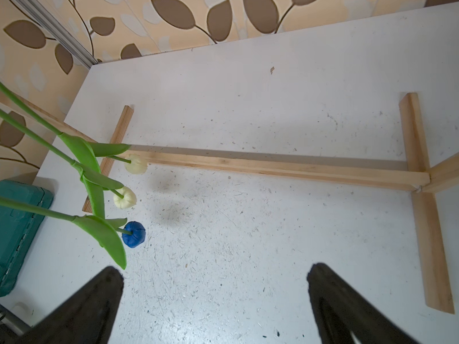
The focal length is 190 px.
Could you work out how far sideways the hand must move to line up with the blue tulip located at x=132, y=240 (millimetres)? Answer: left: 120
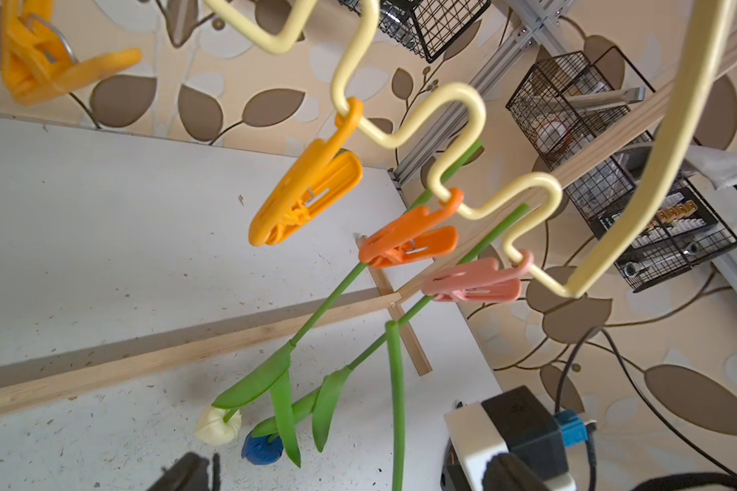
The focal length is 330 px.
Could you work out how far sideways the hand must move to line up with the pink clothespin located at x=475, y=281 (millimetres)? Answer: right: 63
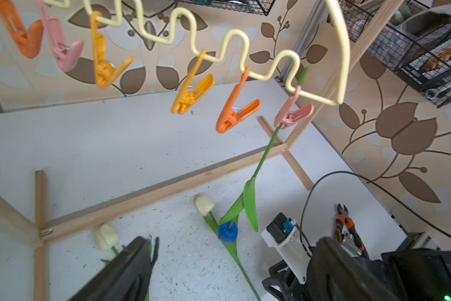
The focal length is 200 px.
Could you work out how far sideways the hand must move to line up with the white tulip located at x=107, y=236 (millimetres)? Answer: left: 241
